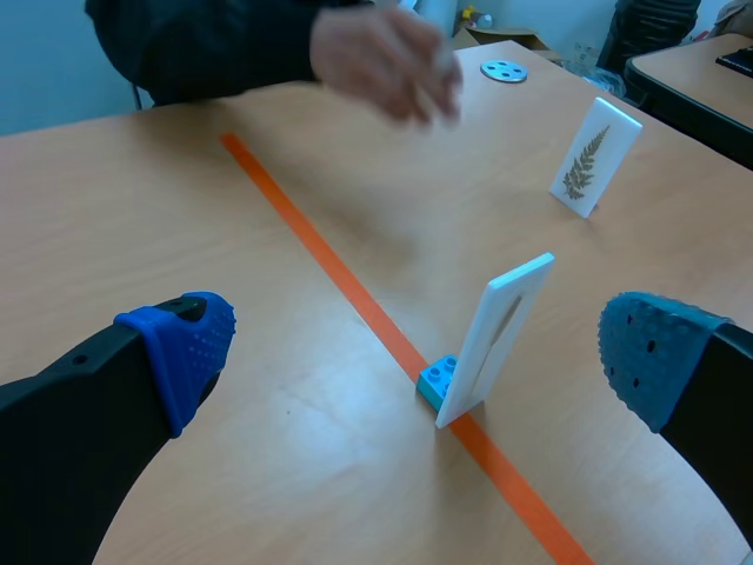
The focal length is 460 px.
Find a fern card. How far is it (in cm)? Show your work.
Location: (592, 159)
Edges: (564, 203), (620, 111)
Apparent span = √((620 − 564)² + (203 − 111)²) = 108 px
Physical span ≈ 10.9 cm
Depth = focal length × physical span ÷ apparent span = 460 × 10.9 ÷ 108 = 46.4 cm
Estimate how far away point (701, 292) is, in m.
0.453
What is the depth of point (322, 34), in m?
0.402
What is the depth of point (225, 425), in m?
0.316
